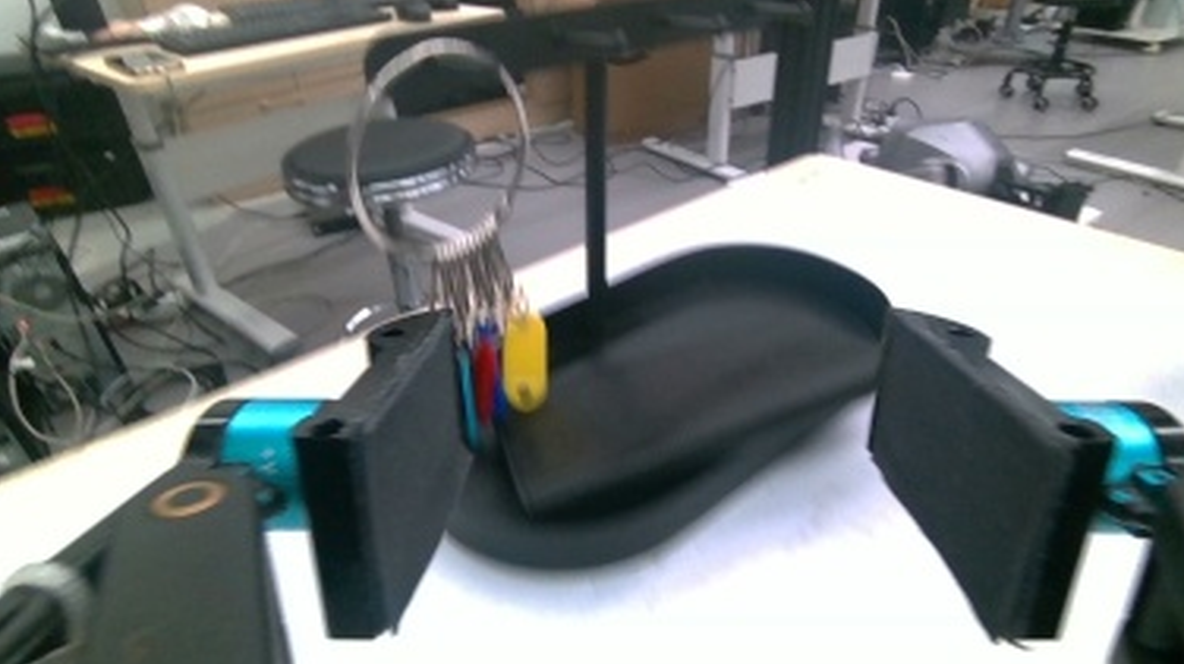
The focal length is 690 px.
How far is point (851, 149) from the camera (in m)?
2.301
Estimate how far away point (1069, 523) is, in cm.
7.1
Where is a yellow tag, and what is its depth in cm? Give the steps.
Pixel: (527, 332)
Edge pixels: (524, 313), (524, 410)
Size in pixels = 410 - 313 = 97 px
True size ≈ 5.0 cm
Depth = focal length * true size / size in pixels = 690 * 5.0 / 97 = 35.6 cm
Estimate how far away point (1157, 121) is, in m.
2.707
